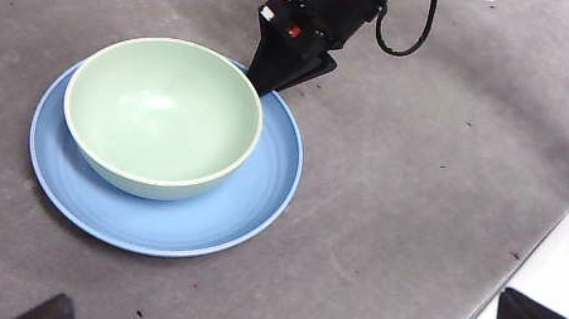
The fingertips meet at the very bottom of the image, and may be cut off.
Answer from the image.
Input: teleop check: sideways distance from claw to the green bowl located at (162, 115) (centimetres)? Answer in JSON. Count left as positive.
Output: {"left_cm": 10.6}
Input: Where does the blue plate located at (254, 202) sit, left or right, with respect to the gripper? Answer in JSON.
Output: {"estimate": "left"}
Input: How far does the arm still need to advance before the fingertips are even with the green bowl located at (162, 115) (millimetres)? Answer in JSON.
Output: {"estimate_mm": 358}
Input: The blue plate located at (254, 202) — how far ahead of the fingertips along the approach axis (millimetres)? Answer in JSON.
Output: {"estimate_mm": 313}
